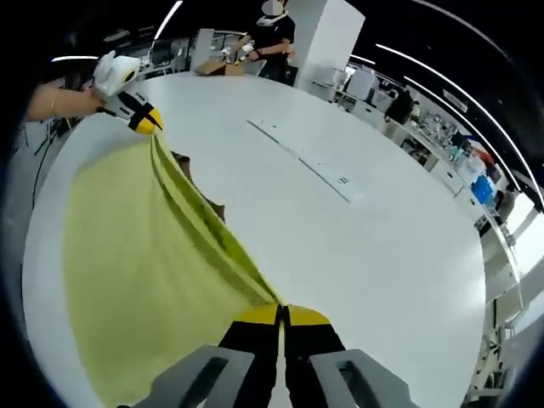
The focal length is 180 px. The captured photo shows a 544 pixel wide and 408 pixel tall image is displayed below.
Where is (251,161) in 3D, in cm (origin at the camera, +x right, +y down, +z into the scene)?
(-4.2, -8.7, 25.6)

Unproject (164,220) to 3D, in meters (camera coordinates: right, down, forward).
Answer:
(-0.112, 0.000, 0.150)

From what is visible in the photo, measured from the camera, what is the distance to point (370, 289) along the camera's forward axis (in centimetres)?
16.4

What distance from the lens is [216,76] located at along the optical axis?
0.812 meters

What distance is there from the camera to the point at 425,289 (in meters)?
0.175

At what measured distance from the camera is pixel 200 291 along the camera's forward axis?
0.401ft

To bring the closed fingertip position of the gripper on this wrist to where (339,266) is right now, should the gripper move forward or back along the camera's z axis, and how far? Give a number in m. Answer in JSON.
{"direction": "forward", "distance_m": 0.048}

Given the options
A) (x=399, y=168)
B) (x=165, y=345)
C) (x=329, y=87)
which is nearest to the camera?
(x=165, y=345)

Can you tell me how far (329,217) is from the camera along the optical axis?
21.8 cm

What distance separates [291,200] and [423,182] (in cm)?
48.9

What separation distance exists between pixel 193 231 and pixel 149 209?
6.2 cm

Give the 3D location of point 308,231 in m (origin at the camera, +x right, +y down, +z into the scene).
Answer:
(0.032, 0.012, 0.196)

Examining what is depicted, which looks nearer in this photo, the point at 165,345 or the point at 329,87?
the point at 165,345

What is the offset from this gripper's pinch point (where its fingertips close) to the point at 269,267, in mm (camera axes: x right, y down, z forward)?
(-20, -13, 31)

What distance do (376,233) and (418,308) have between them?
12.2 cm

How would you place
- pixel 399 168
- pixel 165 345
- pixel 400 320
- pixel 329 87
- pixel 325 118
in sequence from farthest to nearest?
pixel 329 87 > pixel 325 118 > pixel 399 168 > pixel 400 320 > pixel 165 345

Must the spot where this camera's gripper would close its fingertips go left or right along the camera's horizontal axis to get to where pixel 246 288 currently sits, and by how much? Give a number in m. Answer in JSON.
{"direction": "left", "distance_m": 0.037}

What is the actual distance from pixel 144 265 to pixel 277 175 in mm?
200

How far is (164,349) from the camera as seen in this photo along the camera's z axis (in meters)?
0.086

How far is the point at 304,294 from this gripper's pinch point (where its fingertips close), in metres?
0.026

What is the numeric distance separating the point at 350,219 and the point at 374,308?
4.65 inches

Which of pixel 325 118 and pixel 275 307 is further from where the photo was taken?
pixel 325 118

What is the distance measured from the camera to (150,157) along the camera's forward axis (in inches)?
8.05

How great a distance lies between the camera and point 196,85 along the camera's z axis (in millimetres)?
591

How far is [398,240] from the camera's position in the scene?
0.727 feet

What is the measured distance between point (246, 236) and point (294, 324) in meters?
0.106
